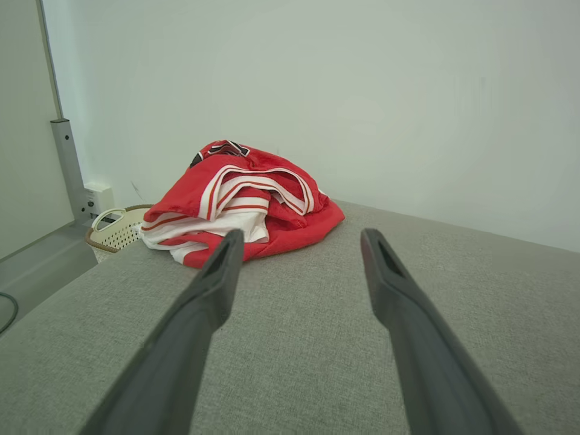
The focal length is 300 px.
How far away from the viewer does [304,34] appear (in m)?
0.58

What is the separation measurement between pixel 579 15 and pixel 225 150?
63.2cm

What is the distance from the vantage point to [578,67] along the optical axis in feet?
1.56

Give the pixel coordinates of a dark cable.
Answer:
[15,309]

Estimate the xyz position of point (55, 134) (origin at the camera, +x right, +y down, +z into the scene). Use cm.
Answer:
(-59.3, -21.0, 74.0)

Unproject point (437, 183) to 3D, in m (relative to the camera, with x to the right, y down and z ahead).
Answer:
(0.307, -0.070, 0.609)

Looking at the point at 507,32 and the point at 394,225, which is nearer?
the point at 394,225

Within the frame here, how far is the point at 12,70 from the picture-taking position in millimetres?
617

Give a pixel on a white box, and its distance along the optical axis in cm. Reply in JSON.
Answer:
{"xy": [98, 196], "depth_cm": 84.4}

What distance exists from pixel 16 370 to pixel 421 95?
676mm

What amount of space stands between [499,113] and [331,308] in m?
0.52

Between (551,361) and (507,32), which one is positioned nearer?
(551,361)

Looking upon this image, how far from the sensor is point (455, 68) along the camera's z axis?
531 mm

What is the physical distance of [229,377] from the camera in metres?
0.22

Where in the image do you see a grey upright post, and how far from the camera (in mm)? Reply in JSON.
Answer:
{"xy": [66, 163], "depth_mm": 777}

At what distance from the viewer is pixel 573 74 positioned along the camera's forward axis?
0.48 meters

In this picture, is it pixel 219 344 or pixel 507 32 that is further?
pixel 507 32

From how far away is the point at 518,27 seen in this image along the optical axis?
1.579ft

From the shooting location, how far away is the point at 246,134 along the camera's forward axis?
691 millimetres

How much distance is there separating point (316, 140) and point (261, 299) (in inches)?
17.83
